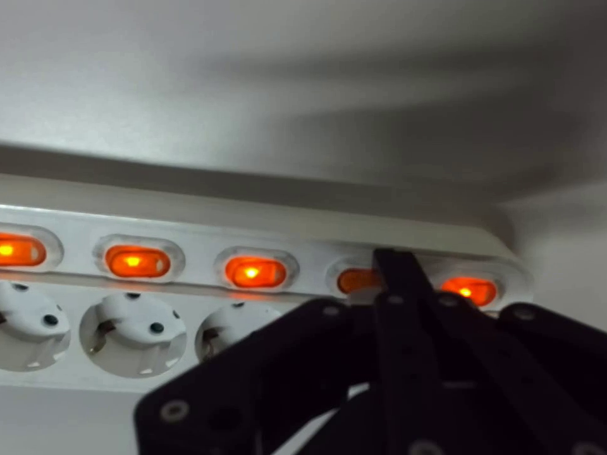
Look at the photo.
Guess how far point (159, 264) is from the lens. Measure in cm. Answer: Around 16.8 centimetres.
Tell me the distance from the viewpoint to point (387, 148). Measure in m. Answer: Around 0.192 metres.
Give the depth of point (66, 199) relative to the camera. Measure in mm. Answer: Around 169 millimetres.
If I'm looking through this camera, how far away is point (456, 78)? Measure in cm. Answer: Around 18.2 centimetres.
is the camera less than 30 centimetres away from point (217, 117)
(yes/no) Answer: Yes.
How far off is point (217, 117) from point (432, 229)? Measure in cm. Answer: Around 9.9 centimetres.
